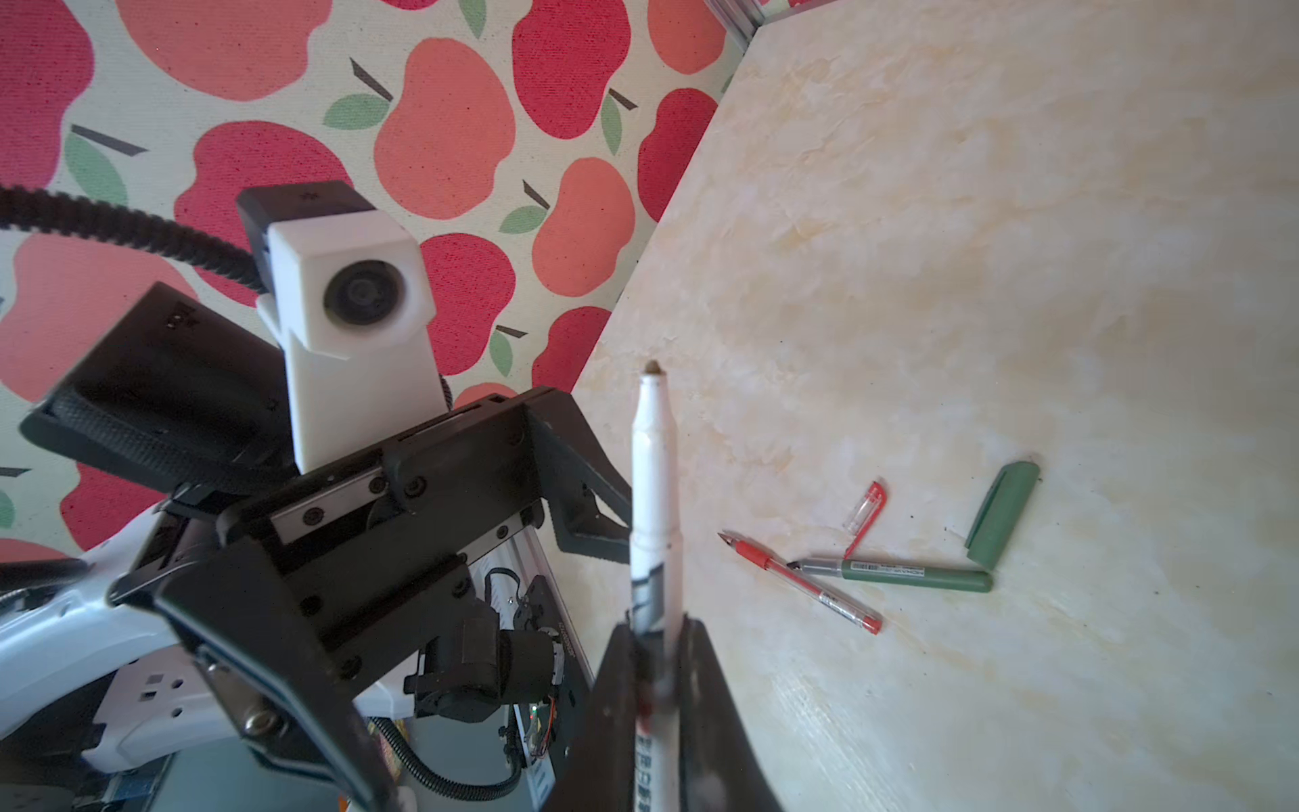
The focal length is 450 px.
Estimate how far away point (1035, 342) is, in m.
0.267
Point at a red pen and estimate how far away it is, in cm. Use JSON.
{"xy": [737, 543], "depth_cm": 36.3}
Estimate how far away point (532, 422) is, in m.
0.186
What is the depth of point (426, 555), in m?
0.172
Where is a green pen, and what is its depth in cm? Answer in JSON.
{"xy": [859, 570], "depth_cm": 28.9}
